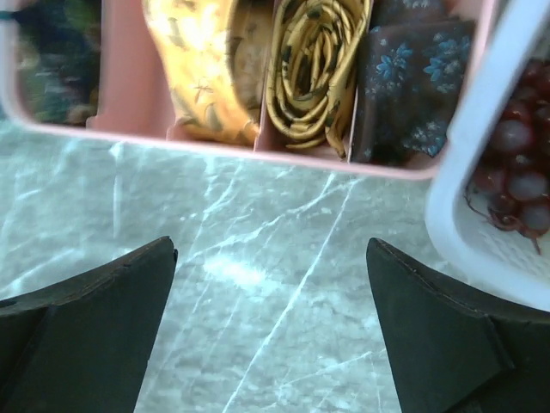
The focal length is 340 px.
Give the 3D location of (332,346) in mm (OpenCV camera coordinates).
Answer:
(46, 129, 308)

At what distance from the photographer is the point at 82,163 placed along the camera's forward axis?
323mm

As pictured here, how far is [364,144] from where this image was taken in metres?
0.201

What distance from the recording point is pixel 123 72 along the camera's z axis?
0.813 feet

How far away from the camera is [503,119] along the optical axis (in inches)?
8.04

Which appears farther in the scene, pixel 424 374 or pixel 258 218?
pixel 258 218

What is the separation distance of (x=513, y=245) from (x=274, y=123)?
0.586ft

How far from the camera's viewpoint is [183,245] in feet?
1.043

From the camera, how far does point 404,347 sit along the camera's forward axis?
0.348 ft

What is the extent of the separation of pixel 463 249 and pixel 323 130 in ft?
0.362

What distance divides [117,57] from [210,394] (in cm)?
31.3

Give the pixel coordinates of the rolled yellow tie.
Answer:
(314, 68)

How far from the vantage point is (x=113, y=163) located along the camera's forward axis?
1.044 ft

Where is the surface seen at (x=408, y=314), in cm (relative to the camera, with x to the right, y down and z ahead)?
(3.9, 3.3, 10.2)

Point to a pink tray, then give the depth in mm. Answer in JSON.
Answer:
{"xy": [125, 77], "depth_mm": 251}

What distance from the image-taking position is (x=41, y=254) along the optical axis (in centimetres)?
34.4

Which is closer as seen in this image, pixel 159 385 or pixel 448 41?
pixel 448 41

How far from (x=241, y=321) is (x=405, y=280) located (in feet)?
0.797

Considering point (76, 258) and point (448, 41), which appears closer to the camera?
point (448, 41)
